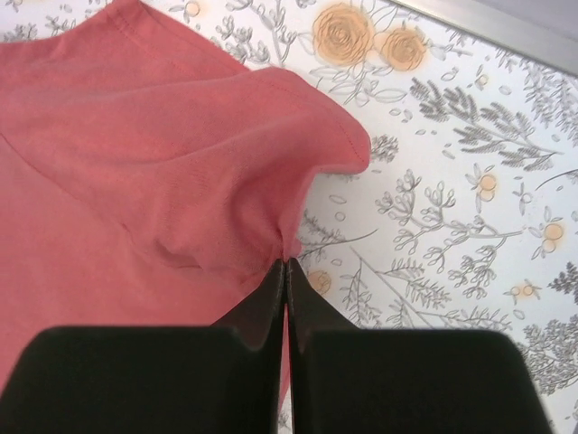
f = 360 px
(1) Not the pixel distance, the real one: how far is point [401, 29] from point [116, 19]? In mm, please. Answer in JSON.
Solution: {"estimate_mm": 180}
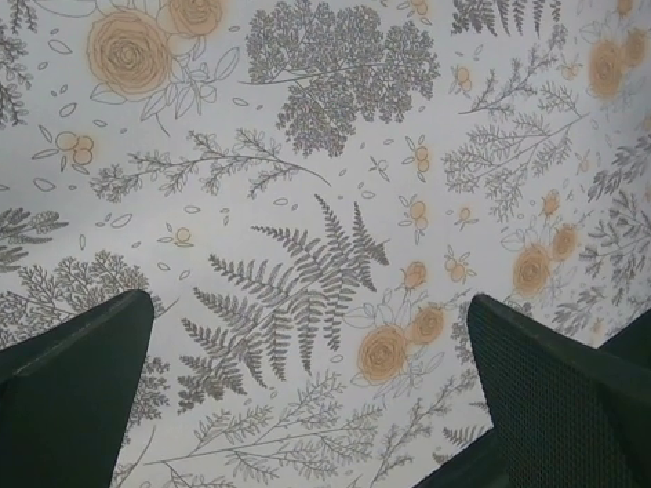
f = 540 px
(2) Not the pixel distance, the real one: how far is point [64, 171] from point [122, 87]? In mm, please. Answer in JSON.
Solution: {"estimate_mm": 48}
